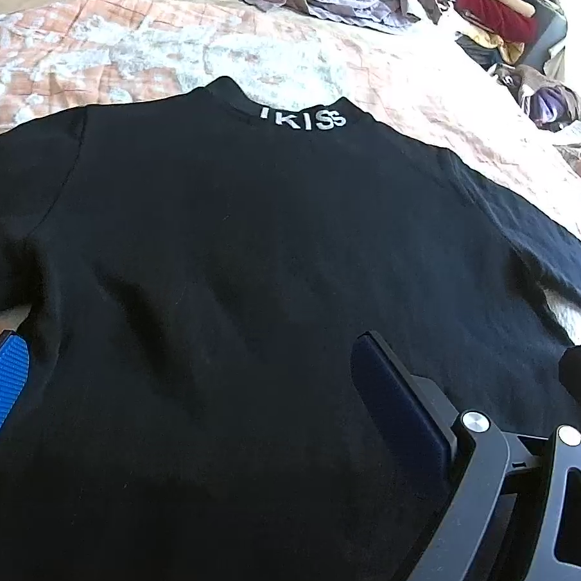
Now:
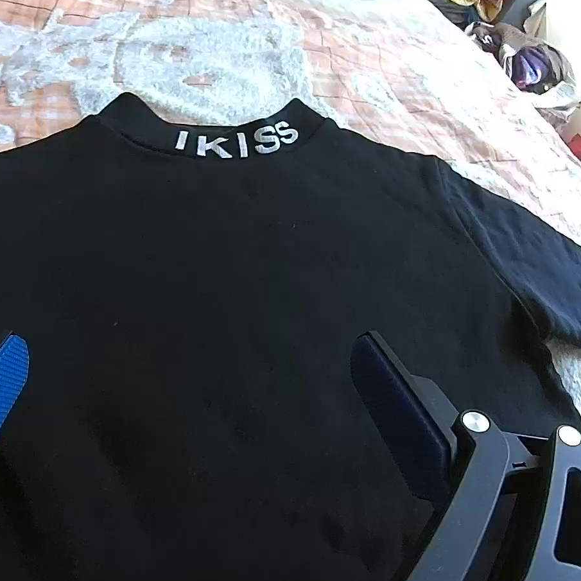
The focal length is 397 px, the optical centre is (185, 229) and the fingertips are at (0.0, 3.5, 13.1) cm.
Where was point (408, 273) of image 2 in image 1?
[427, 218]
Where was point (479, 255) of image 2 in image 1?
[482, 216]
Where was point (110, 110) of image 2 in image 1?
[214, 84]
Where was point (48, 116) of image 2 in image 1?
[157, 89]
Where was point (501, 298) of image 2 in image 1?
[500, 246]
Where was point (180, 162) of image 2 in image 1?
[264, 126]
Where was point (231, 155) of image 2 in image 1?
[299, 126]
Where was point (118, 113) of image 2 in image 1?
[220, 87]
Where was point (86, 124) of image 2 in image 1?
[197, 91]
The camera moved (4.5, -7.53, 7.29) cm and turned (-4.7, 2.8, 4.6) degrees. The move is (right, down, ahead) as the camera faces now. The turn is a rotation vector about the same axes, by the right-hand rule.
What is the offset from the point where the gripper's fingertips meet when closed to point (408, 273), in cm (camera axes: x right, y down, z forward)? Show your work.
In image 1: (427, 218)
Lens distortion: too large to triangulate
Depth by eye ≈ 21.2 cm
Right of the camera ≈ 13.5 cm
Down from the camera ≈ 2.7 cm
From the fingertips = (right, down, depth) - fingertips = (13.5, 2.7, 21.2) - (0.0, 3.5, 13.1) = (13.5, -0.8, 8.1) cm
Between the fingers? no
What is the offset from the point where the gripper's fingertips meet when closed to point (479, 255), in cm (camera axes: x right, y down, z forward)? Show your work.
In image 1: (482, 216)
Lens distortion: too large to triangulate
Depth by eye ≈ 22.4 cm
Right of the camera ≈ 20.9 cm
Down from the camera ≈ 1.8 cm
From the fingertips = (right, down, depth) - fingertips = (20.9, 1.8, 22.4) - (0.0, 3.5, 13.1) = (20.9, -1.7, 9.3) cm
Between the fingers? no
